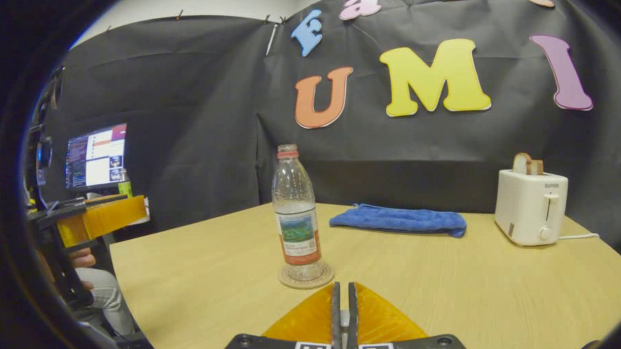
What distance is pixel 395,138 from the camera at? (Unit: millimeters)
It's about 661 millimeters away.
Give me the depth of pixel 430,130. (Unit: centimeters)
It's about 57.7 centimeters away.
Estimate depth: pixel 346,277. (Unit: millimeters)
The depth is 294 millimeters.
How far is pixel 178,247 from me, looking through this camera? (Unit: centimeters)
Approximately 44.9 centimeters.
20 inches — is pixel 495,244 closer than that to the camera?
Yes.
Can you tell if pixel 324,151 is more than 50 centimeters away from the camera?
Yes.
